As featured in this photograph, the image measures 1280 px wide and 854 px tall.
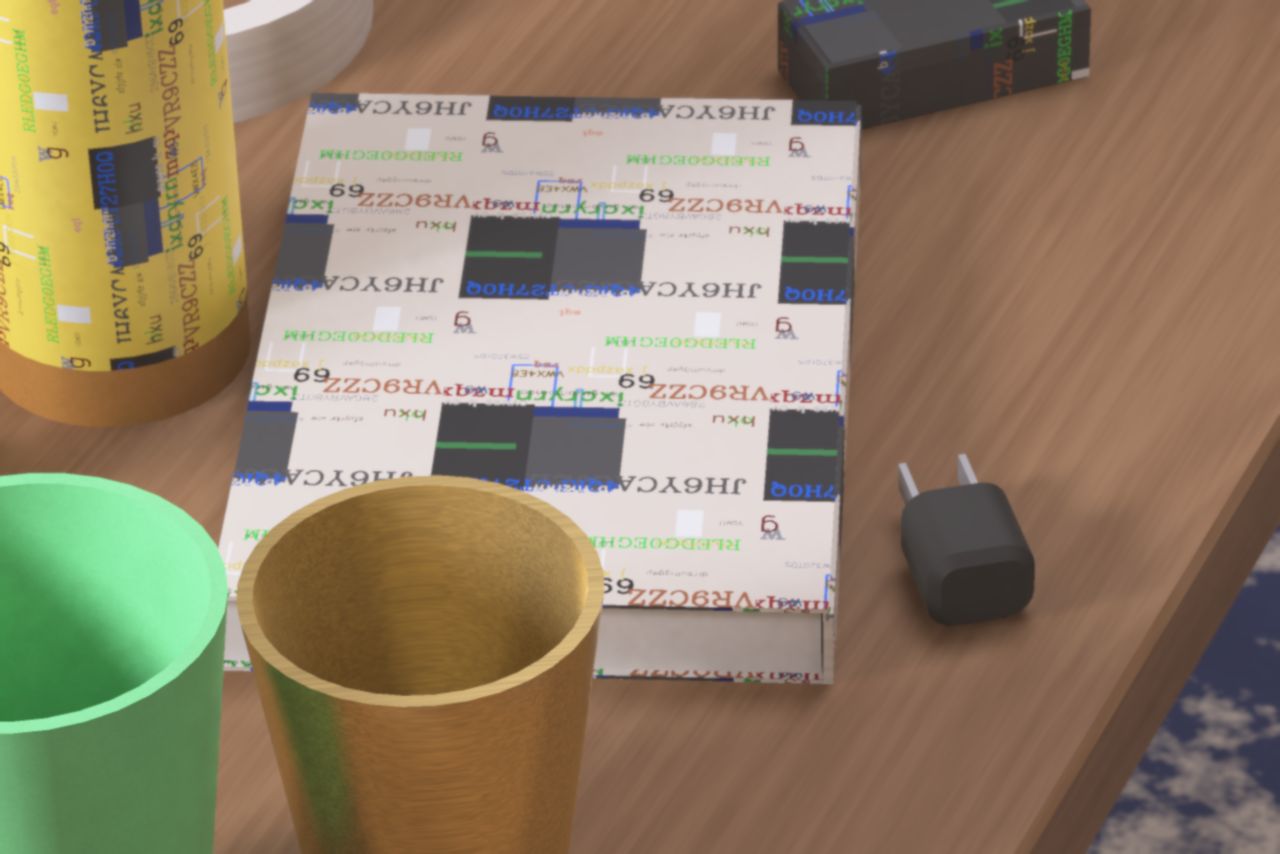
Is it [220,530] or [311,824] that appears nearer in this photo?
[311,824]

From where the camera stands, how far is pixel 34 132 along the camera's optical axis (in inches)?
42.69

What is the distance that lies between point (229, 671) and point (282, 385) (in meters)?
0.073

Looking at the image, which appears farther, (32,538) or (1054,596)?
(1054,596)

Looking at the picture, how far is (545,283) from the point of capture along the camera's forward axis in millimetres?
1133

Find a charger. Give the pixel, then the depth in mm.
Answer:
(965,549), 1058 mm

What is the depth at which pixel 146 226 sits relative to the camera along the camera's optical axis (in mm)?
1100

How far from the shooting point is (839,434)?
1090 mm

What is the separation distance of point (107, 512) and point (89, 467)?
161 millimetres

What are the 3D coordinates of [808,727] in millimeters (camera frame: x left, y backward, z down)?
(-33, -1044, 59)

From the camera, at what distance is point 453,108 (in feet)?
3.899

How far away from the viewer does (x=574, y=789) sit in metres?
0.980

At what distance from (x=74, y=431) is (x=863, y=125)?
203mm

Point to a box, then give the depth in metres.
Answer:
[928, 51], 1.205 metres

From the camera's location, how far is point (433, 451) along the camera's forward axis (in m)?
1.087

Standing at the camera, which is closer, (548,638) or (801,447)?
(548,638)

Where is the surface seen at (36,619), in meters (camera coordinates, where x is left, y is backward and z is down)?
(0.111, -0.971, 0.035)

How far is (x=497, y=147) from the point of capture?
3.856 ft

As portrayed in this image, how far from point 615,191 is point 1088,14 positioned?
0.423 feet
